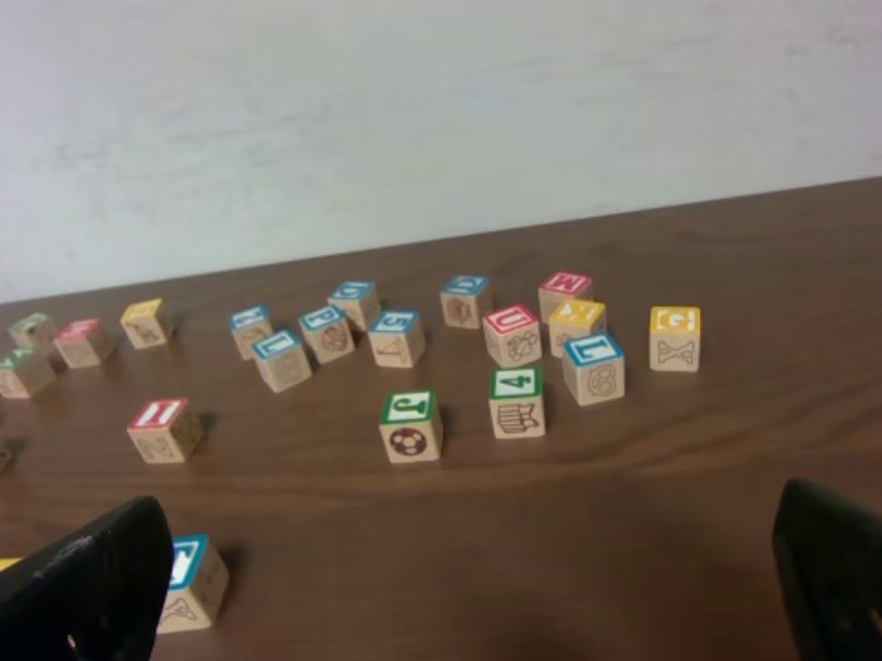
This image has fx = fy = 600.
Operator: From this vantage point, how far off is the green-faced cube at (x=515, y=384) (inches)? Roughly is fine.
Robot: 14 inches.
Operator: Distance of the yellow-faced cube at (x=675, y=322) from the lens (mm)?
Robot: 382 millimeters.
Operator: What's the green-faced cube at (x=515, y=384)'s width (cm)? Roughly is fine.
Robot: 3 centimeters.
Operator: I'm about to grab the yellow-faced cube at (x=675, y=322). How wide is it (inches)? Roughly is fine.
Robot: 1 inch.
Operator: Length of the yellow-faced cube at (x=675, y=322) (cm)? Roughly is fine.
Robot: 4 centimeters.
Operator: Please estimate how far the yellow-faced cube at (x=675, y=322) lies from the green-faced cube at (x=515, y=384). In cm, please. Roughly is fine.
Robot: 12 centimeters.
